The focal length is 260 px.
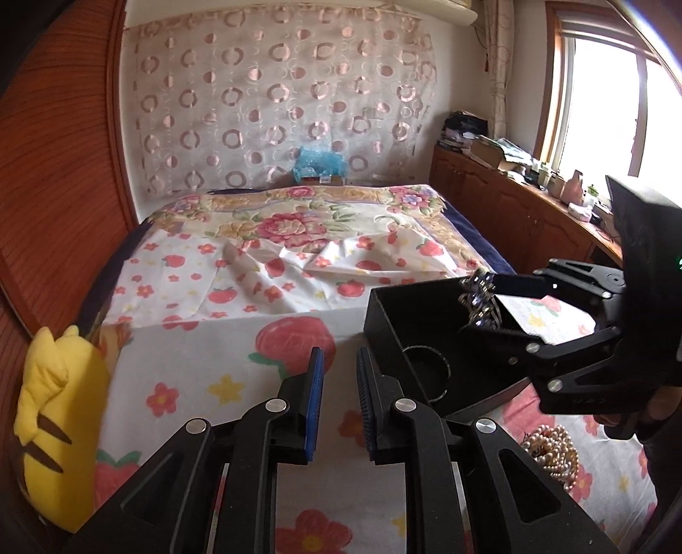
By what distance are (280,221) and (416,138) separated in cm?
148.6

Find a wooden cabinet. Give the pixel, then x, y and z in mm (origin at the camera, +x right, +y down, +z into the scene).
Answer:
(511, 212), at (1038, -466, 1295)

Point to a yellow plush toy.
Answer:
(56, 409)

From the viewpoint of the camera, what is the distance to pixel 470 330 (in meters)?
0.141

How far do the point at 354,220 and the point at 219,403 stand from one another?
0.957 metres

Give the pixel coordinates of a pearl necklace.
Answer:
[550,447]

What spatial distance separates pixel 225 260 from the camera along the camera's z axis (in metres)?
0.786

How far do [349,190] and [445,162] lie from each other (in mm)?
1123

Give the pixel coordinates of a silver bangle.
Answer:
(426, 370)

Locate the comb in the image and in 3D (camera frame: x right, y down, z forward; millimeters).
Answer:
(477,298), at (92, 6, 160)

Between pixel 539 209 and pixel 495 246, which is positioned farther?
pixel 495 246

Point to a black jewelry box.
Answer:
(396, 323)

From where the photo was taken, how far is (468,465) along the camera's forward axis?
57 millimetres

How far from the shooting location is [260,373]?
21.7 cm

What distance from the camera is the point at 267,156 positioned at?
1.681 m

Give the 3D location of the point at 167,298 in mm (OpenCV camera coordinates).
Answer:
(-442, 23, 566)

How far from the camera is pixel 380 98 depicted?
5.034 ft

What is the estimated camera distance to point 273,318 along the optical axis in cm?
26.7

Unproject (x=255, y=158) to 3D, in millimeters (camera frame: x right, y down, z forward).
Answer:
(-612, -950, 1662)

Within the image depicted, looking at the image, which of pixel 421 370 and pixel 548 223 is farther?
pixel 548 223

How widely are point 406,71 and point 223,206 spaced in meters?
1.639

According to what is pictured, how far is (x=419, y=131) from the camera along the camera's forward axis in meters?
1.762

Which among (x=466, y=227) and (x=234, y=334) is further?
(x=466, y=227)
